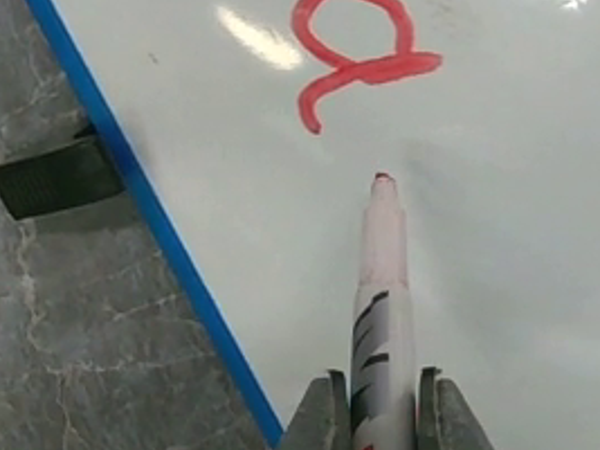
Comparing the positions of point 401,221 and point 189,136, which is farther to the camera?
point 189,136

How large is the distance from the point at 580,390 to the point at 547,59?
7.0cm

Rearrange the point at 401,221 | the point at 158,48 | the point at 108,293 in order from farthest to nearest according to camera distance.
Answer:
the point at 108,293, the point at 158,48, the point at 401,221

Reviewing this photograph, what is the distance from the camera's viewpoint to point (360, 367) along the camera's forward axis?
148mm

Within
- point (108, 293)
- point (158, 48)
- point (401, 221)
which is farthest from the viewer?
point (108, 293)

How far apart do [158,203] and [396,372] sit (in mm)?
95

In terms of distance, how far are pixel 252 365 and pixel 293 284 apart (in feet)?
0.09

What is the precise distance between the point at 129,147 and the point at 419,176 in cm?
6.6

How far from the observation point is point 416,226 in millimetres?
199

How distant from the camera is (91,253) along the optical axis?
24.4cm

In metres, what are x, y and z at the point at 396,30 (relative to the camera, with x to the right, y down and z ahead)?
(0.019, -0.036, 0.184)

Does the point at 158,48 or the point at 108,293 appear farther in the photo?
the point at 108,293

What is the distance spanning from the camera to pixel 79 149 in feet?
0.68

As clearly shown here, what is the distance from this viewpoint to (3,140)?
23.7 centimetres

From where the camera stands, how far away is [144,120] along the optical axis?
0.703 feet

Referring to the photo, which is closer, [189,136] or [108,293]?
[189,136]

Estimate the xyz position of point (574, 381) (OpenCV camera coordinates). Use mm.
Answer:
(58, 33, 198)

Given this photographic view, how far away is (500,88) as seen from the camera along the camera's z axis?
0.18 metres

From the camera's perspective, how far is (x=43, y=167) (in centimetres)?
21.2

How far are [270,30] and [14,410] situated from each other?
116 millimetres

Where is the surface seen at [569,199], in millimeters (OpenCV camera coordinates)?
(52, -5, 184)

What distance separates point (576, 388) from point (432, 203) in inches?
1.97

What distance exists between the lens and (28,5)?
0.705 feet
